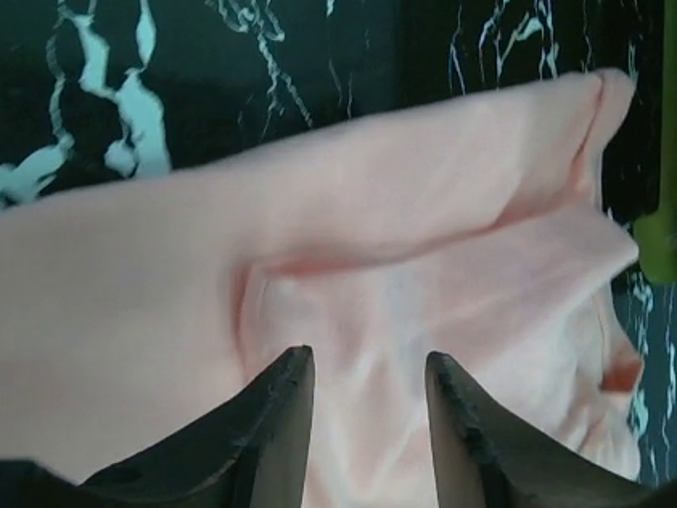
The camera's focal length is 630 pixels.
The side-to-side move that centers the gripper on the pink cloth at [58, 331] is 74 millimetres to the left.
